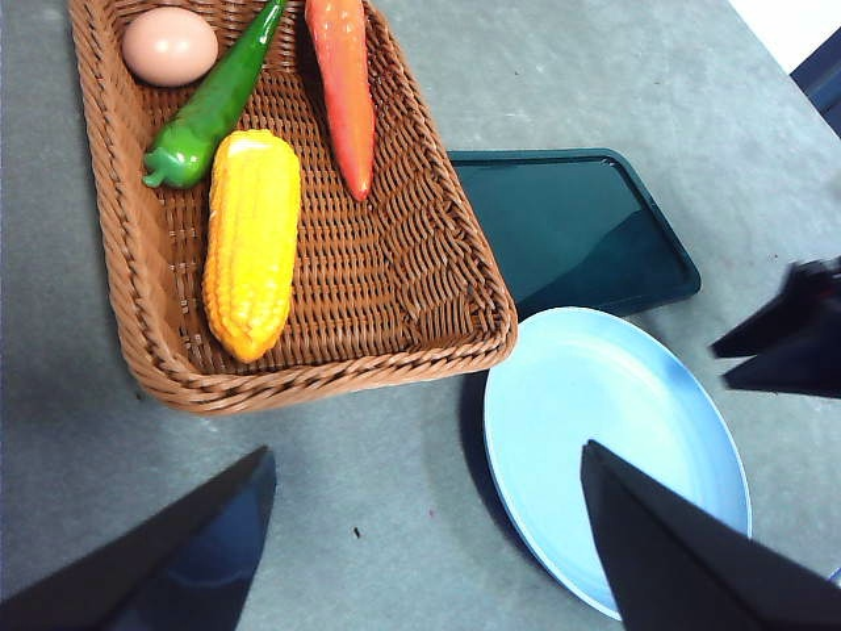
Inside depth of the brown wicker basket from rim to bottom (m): 0.054
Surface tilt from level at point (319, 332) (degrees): 1
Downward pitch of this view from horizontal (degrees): 50
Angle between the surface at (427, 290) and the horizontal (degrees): 63
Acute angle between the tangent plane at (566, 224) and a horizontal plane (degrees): 0
